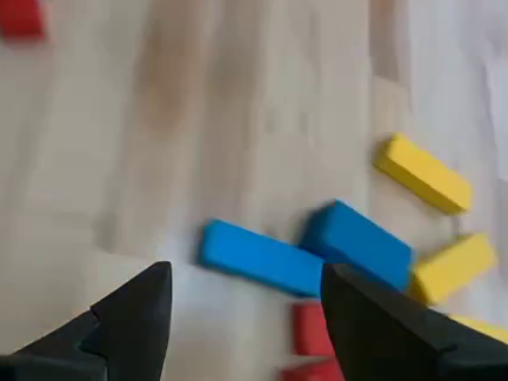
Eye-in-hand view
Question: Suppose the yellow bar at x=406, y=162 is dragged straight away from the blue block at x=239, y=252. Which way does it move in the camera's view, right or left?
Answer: right

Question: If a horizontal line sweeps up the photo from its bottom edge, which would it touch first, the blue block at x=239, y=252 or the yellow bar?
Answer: the blue block

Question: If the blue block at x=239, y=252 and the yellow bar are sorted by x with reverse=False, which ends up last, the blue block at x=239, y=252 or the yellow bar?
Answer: the yellow bar

